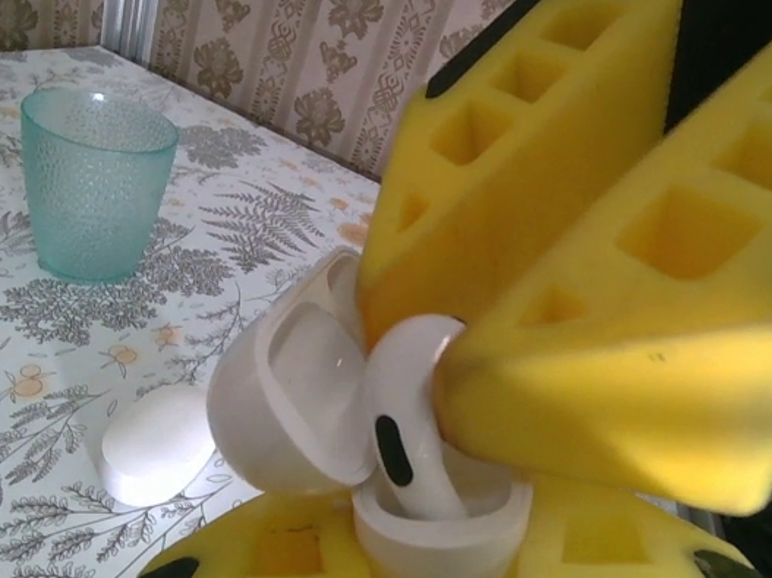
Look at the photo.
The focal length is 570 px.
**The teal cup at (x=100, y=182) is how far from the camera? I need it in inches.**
11.7 in

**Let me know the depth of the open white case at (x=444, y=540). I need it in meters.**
0.058 m

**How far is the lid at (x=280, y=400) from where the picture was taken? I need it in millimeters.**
57 mm

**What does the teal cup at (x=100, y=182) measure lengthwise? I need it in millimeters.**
115 mm

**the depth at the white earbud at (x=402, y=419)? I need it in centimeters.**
6.1 cm

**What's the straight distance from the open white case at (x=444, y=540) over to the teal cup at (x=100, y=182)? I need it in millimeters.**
307 mm

